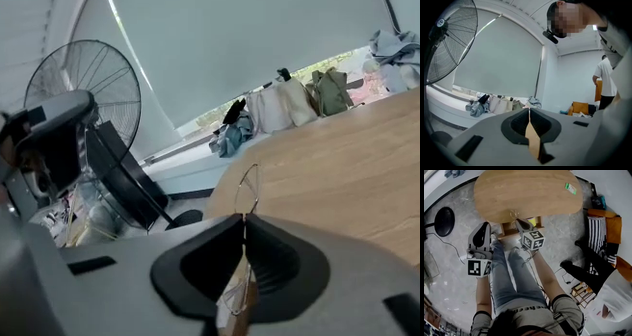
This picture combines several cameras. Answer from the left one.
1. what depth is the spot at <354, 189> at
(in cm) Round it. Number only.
18
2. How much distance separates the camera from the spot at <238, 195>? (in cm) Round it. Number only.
38
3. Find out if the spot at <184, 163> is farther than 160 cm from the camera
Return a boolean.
False
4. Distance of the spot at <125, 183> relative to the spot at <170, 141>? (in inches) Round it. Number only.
23
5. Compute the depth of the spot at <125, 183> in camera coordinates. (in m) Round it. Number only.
1.36
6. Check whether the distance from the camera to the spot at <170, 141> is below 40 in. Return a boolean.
False
